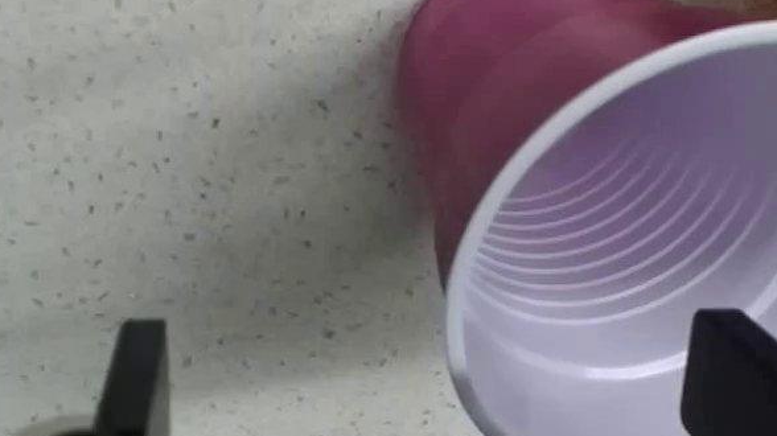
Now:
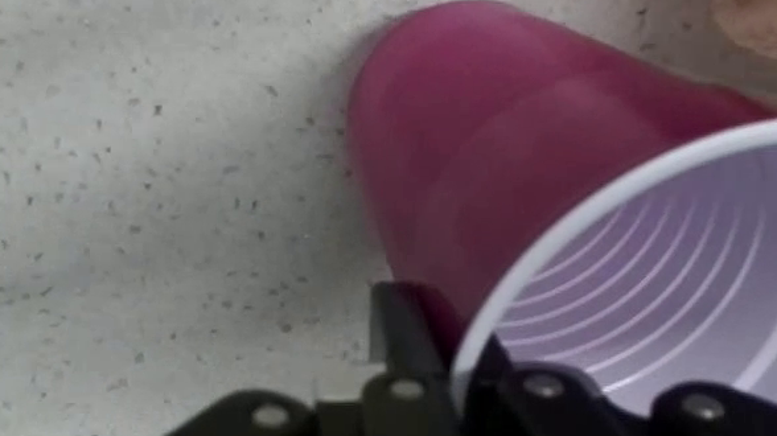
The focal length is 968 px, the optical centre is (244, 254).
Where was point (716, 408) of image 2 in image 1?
on the gripper
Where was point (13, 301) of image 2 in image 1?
[71, 306]
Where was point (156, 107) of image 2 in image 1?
[214, 120]
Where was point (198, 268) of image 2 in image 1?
[248, 275]
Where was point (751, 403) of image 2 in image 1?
on the gripper
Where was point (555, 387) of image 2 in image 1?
on the gripper
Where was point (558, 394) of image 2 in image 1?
on the gripper
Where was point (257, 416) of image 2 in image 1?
on the gripper
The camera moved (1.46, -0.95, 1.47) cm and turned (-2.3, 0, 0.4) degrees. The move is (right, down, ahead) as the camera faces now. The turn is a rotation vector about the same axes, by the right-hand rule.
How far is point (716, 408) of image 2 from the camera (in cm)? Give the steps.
In image 1: it moves with the camera, so can't triangulate
Estimated depth ≈ 11.9 cm
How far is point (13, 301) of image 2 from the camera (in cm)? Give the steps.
In image 1: (71, 306)
Lens distortion: small
Without the rotation = (71, 306) rotated by (2.3, 0, -0.4) degrees = (71, 268)
Shift in x = 71 - 13 = 58 px
Pixels from centre = 71 - 244 = -173 px
Depth = (focal length · move right - pixels from centre · move ahead) / shift = (968 · 1.46 - (-173) · 1.47) / 58 = (1413.28 - (-254.31)) / 58 = 1667.59 / 58 = 28.8 cm
